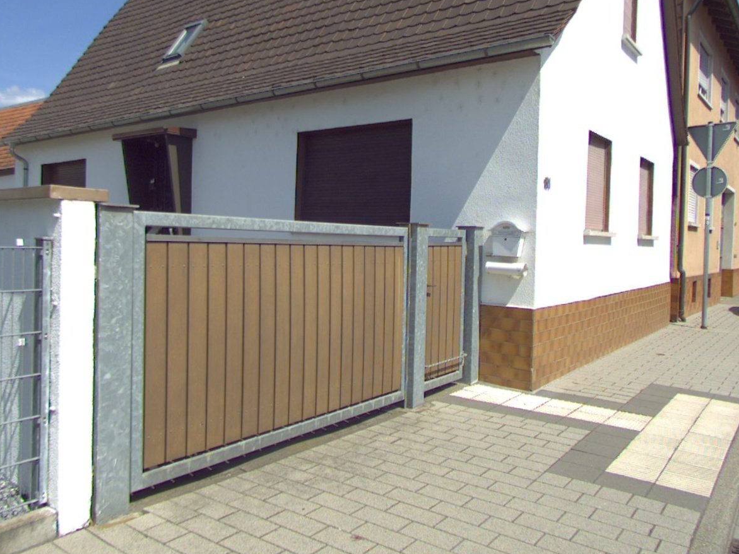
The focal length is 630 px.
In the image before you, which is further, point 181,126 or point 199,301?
point 181,126

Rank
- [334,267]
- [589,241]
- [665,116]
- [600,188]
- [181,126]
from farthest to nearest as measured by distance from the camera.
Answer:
1. [665,116]
2. [181,126]
3. [600,188]
4. [589,241]
5. [334,267]

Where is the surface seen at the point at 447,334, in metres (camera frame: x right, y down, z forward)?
(0.76, 0.55, 6.43)

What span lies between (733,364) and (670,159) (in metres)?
4.68

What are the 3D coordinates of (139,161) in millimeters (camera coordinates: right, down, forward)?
(-3837, -1850, 10042)

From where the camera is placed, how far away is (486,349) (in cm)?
695

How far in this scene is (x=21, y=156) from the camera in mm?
12566

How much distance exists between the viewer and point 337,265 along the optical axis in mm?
4848

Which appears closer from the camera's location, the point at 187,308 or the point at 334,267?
the point at 187,308

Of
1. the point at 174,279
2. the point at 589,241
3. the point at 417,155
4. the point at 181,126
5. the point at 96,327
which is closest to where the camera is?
the point at 96,327

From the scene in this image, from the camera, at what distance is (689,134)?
13.7 m

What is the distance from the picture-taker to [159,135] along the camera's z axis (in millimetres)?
9464

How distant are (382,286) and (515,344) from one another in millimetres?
2035

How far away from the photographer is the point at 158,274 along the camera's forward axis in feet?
11.4

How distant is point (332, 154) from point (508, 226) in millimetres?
2672

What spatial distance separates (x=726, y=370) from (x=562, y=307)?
2.55 metres

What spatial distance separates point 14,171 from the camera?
12.9 metres

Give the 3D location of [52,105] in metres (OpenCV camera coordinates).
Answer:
(-7.07, -3.67, 13.14)

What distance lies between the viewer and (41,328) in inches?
114

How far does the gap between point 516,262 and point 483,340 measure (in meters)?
0.89

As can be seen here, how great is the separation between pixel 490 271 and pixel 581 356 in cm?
183

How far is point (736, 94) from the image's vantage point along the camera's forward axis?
2014cm

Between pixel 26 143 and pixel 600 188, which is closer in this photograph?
pixel 600 188
